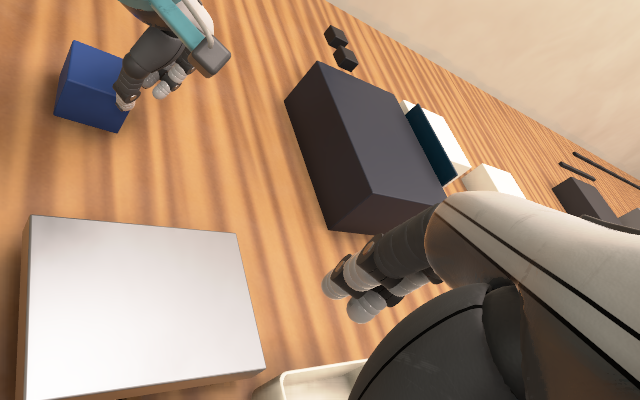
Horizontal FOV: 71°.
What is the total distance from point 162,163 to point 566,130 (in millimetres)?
2199

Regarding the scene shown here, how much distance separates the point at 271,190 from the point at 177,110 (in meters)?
0.150

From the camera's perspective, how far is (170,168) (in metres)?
0.483

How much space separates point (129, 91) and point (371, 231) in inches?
14.68

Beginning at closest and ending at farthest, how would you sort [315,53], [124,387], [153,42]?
[124,387]
[153,42]
[315,53]

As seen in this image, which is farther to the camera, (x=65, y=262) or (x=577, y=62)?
(x=577, y=62)

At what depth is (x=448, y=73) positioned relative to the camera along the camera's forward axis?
1.447m

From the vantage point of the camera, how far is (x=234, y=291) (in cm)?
38.8

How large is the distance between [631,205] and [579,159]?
45.0 cm

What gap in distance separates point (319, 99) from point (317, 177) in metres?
0.114

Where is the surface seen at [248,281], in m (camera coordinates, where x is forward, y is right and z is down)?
(0.462, -0.074, 0.084)

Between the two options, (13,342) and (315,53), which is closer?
(13,342)

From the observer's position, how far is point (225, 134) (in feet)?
1.880

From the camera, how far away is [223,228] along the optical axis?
1.580ft

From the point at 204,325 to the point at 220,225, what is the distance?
0.487 ft

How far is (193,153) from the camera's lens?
1.698 ft

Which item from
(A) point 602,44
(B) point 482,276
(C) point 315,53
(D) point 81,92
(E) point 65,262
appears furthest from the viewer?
(A) point 602,44

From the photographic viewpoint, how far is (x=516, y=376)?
75 mm

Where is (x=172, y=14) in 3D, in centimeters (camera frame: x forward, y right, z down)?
(28.0, -9.2, -11.6)

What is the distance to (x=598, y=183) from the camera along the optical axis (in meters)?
1.991

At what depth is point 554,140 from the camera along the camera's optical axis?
6.302 ft

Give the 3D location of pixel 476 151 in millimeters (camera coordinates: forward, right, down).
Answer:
(1171, 411, -127)

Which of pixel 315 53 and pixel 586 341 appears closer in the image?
pixel 586 341
